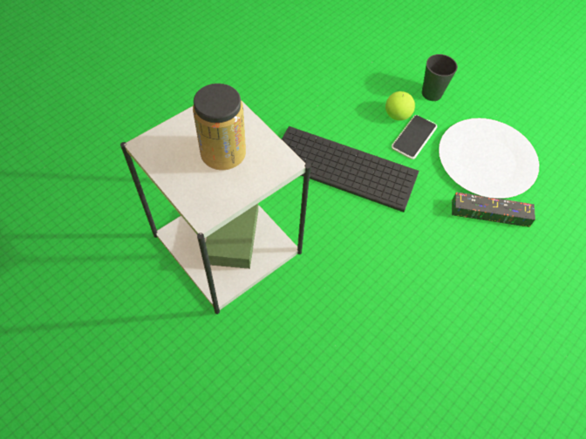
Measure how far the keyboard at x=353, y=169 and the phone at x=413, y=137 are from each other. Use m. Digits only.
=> 0.20
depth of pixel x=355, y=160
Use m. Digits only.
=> 1.41
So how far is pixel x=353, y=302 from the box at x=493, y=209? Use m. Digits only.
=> 0.41
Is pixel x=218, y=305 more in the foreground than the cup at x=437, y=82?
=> yes
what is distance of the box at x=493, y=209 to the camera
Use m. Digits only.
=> 1.32
